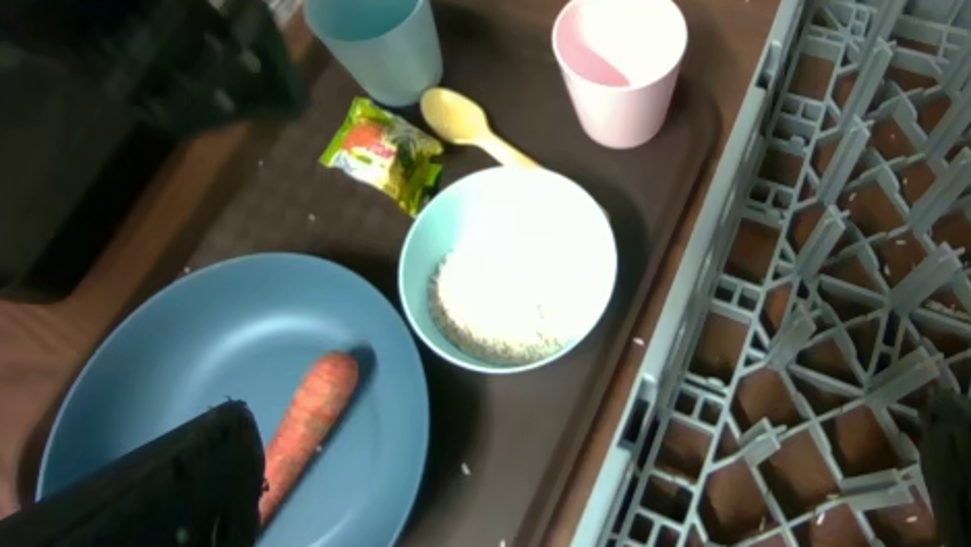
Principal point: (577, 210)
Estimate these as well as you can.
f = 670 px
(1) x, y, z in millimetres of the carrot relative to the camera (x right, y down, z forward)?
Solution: (-136, 97, 367)
